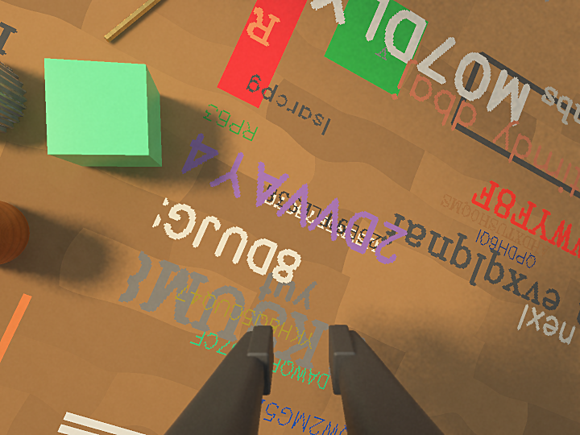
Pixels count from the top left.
The distance between the lens and the block at (102,113) is five inches.
The camera depth at the point at (337,195) is seven inches.
The point at (406,122) has a depth from the camera of seven inches.
